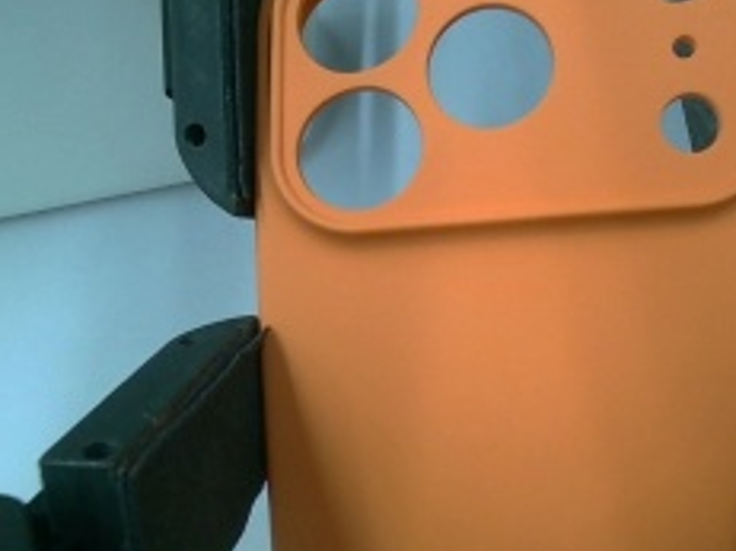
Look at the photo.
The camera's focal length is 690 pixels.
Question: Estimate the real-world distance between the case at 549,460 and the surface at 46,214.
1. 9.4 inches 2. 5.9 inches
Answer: 1

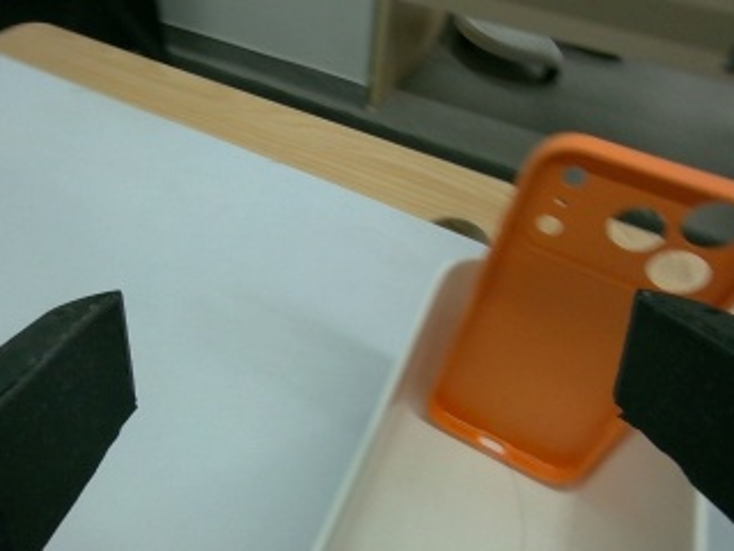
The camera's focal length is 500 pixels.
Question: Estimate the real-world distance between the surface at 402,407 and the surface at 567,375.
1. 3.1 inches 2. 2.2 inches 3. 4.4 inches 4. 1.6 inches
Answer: 1

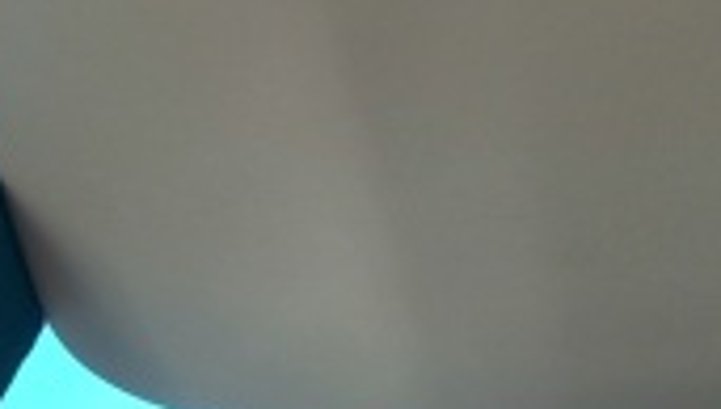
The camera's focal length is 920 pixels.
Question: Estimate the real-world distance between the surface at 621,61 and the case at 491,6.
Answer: 0.4 inches

